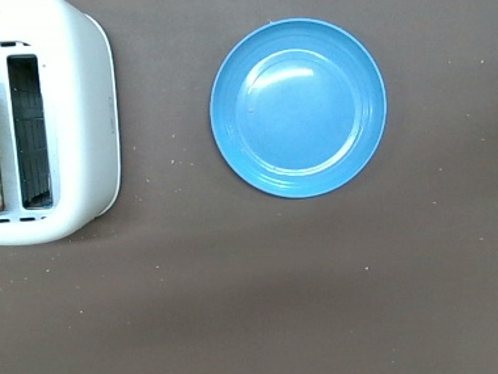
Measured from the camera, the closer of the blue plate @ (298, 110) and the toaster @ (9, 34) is the toaster.
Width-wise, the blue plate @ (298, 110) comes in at 19.8 cm.
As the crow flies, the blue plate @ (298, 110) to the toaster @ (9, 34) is 31.1 cm.
